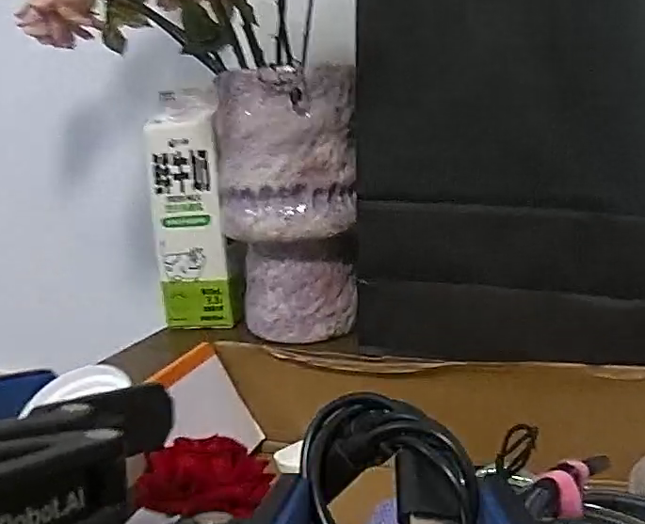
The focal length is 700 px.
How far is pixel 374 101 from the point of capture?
54.0 cm

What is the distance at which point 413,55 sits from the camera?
20.44 inches

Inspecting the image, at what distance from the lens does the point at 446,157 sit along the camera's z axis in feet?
1.714

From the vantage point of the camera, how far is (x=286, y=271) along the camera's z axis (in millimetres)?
610

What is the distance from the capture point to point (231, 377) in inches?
16.68

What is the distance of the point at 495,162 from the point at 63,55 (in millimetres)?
594

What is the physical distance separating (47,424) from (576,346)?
1.435 ft

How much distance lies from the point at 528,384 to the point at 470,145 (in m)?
0.220

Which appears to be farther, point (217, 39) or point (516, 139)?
point (217, 39)

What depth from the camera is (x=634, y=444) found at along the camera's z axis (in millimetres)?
338

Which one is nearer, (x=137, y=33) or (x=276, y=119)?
(x=276, y=119)

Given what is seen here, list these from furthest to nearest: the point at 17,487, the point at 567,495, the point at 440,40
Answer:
1. the point at 440,40
2. the point at 567,495
3. the point at 17,487

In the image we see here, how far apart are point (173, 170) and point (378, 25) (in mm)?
245

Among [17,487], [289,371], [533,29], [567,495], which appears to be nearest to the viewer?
[17,487]

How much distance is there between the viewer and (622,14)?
0.431 m

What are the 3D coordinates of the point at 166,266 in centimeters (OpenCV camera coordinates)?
(-15.4, 0.3, 68.0)

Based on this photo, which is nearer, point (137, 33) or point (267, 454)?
point (267, 454)

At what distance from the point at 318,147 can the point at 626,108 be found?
0.248m

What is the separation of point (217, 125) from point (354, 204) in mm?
142

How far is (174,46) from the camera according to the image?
29.37 inches

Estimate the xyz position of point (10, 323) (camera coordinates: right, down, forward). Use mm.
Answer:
(-484, 85, 1006)

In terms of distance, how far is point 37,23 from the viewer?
0.523 meters

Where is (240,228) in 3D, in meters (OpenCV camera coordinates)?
(-0.071, -0.029, 0.601)
